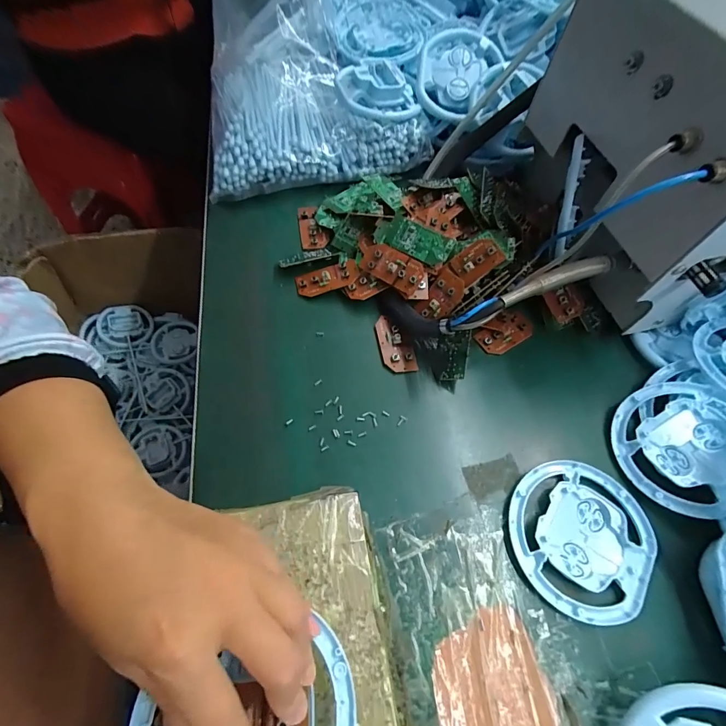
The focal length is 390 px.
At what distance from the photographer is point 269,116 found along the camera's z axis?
40.7cm

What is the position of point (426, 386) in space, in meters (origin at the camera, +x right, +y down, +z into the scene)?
(0.055, 0.021, 0.335)

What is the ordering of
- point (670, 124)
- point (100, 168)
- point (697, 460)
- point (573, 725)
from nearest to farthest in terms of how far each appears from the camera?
point (573, 725)
point (670, 124)
point (697, 460)
point (100, 168)

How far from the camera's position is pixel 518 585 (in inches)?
10.44

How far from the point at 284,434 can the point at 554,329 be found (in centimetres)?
27.6

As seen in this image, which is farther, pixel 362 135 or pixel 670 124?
pixel 362 135

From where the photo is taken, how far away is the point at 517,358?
35.7 cm

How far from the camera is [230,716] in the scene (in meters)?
0.158

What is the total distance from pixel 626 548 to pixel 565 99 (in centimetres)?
36.7

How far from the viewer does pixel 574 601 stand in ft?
0.844

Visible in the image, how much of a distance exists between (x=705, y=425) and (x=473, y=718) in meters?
0.273

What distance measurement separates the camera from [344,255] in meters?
0.377

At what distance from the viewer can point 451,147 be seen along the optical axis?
1.348 feet

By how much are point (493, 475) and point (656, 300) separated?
195 mm

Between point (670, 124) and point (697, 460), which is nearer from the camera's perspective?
point (670, 124)

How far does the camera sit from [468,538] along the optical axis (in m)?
0.275

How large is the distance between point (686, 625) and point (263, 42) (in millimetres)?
725

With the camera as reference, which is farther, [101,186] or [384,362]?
[101,186]

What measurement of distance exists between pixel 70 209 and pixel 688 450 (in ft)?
4.202

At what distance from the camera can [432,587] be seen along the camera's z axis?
0.259 meters

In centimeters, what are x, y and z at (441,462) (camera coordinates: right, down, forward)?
(6.1, 7.8, 30.0)

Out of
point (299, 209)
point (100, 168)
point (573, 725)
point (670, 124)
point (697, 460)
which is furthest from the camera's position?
point (100, 168)

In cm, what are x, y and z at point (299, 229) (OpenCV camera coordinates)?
(-6.8, -14.2, 40.9)
